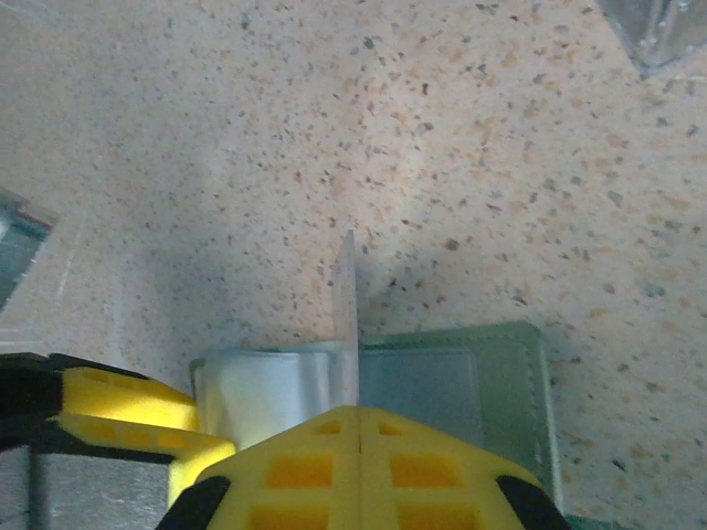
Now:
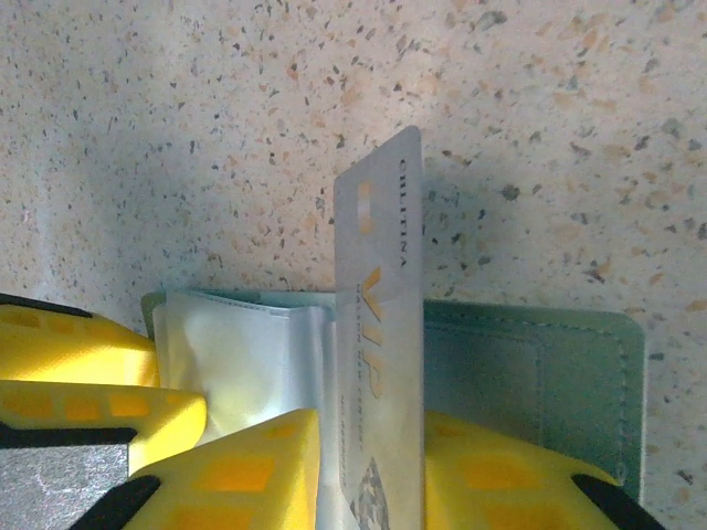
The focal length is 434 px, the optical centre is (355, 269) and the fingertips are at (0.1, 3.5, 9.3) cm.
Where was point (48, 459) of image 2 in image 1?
[109, 470]
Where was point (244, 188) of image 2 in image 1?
[266, 266]
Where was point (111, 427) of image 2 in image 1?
[157, 453]
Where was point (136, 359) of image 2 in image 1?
[181, 414]
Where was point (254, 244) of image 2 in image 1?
[274, 309]
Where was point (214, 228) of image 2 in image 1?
[245, 300]
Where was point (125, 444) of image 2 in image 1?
[166, 466]
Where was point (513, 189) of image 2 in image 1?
[453, 242]
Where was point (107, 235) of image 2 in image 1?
[165, 317]
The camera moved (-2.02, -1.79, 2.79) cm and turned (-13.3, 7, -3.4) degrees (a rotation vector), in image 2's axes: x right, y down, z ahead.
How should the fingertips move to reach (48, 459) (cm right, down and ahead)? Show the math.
Match in image 1: (109, 470)
Lens distortion: small
Without the rotation = (109, 470) rotated by (13.3, -7, 3.4) degrees = (47, 352)
Disparity in y = 352 - 459 = -107 px
Pixels from centre = 352 - 269 = 83 px
Depth = (focal length * move down - pixels from centre * move ahead) / disparity = (434 * (-1.79) - 83 * 2.79) / (-107) = (-776.86 - 231.57) / (-107) = -1008.43 / (-107) = 9.4 cm
Right of the camera = (x - centre x) * depth / focal length = (48 - 355) * 9.4 / 434 = -6.6 cm
Down from the camera = (y - centre y) * depth / focal length = (459 - 269) * 9.4 / 434 = 4.1 cm
Offset = (right, down, depth) - fingertips = (-6.6, 4.1, 9.4) - (0.1, 3.5, 9.3) = (-6.7, 0.6, 0.1) cm
Between the fingers? no
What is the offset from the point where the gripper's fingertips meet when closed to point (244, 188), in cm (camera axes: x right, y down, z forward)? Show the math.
Match in image 1: (266, 266)
Lens distortion: small
Without the rotation = (266, 266) rotated by (13.3, -7, 3.4) degrees = (209, 154)
Disparity in x = 209 - 244 = -35 px
Pixels from centre = 209 - 355 = -146 px
Depth = (focal length * move right - pixels from centre * move ahead) / disparity = (434 * (-2.02) - (-146) * 2.79) / (-35) = (-876.68 - (-407.34)) / (-35) = -469.34 / (-35) = 13.4 cm
Right of the camera = (x - centre x) * depth / focal length = (244 - 355) * 13.4 / 434 = -3.4 cm
Down from the camera = (y - centre y) * depth / focal length = (188 - 269) * 13.4 / 434 = -2.5 cm
Offset = (right, down, depth) - fingertips = (-3.4, -2.5, 13.4) - (0.1, 3.5, 9.3) = (-3.5, -6.0, 4.1) cm
Between the fingers? no
